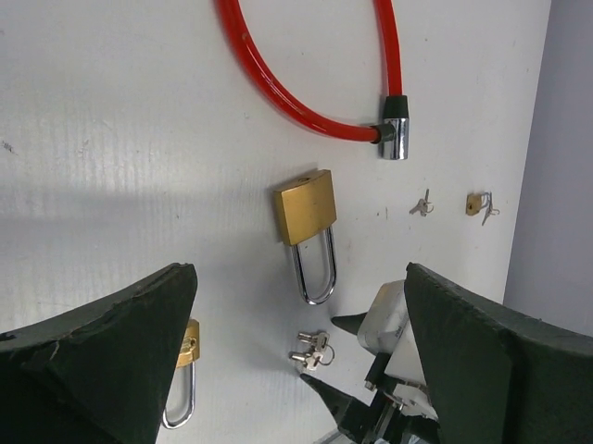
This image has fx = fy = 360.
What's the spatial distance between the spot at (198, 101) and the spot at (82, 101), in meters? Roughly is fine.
0.06 meters
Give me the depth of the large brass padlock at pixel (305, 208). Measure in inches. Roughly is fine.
11 inches
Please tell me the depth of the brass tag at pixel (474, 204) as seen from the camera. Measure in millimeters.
535 millimeters
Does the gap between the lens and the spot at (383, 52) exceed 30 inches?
no
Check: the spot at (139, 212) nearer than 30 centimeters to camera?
yes
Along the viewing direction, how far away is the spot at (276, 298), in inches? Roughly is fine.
12 inches
